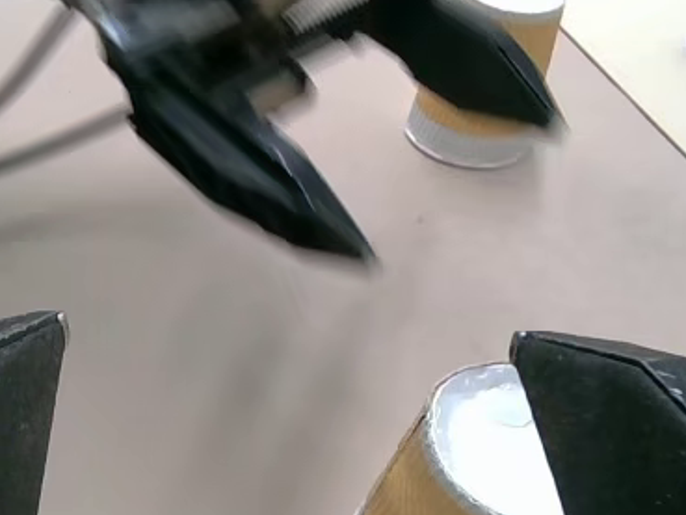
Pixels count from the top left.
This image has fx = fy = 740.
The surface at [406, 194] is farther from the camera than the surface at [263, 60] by 17 cm.
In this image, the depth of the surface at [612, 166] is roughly 45 cm.
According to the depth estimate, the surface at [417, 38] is 25 cm from the camera.
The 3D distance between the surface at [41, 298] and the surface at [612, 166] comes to 33 cm.
